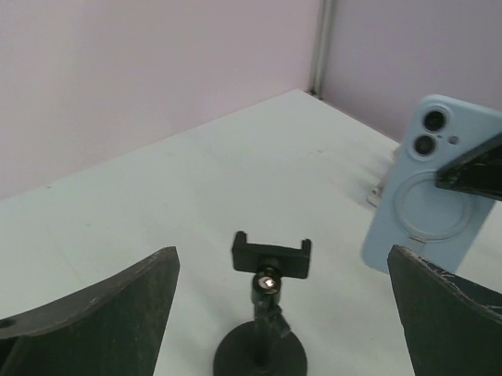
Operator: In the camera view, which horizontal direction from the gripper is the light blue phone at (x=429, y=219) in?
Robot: right
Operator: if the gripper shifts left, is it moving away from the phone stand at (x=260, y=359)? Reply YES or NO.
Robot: NO
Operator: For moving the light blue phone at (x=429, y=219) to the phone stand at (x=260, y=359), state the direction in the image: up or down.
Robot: down
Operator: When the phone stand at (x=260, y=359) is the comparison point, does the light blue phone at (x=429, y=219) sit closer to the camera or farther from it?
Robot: closer
